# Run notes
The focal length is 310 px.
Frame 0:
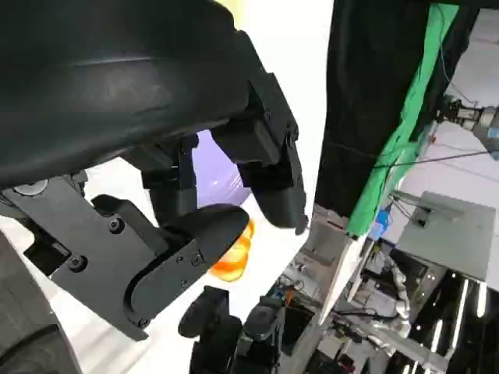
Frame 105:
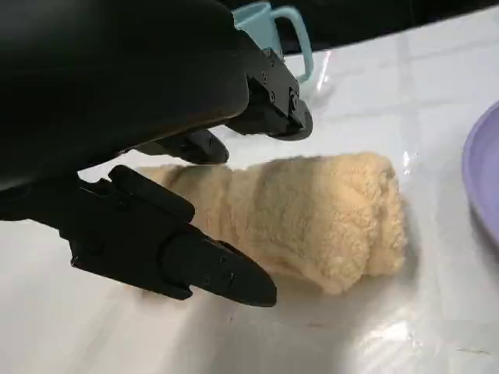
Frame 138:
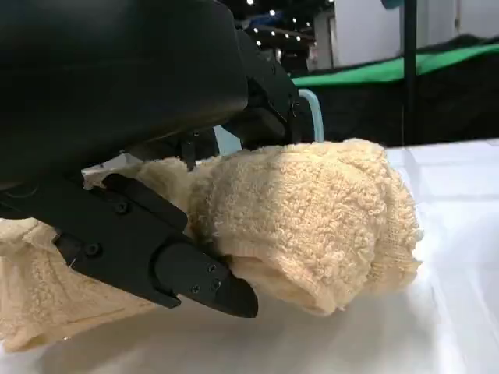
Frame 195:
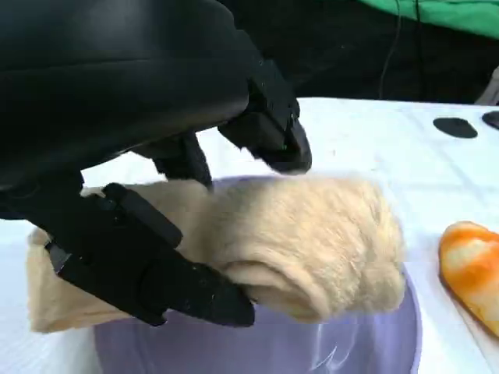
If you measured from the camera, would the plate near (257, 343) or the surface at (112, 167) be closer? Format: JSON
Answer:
{"value": "plate near (257, 343)"}
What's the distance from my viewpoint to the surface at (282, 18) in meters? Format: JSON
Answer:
{"value_m": 0.69}
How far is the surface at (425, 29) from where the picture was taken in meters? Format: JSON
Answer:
{"value_m": 0.69}
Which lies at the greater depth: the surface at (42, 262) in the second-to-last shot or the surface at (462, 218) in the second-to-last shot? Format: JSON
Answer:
{"value": "surface at (462, 218) in the second-to-last shot"}
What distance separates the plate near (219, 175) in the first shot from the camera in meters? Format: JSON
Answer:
{"value_m": 0.39}
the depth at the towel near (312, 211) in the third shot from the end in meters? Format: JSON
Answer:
{"value_m": 0.13}
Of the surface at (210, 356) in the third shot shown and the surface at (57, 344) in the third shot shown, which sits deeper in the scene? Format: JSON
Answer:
{"value": "surface at (57, 344) in the third shot shown"}
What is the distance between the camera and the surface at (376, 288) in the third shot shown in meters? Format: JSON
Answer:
{"value_m": 0.11}
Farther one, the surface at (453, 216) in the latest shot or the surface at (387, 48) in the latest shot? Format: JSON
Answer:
{"value": "surface at (387, 48) in the latest shot"}
